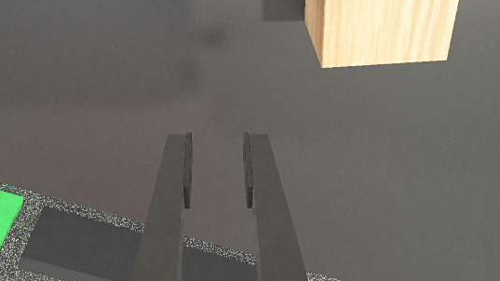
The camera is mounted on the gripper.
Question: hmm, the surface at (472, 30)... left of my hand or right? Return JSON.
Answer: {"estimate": "right"}

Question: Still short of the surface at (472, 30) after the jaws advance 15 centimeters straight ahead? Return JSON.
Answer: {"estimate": false}

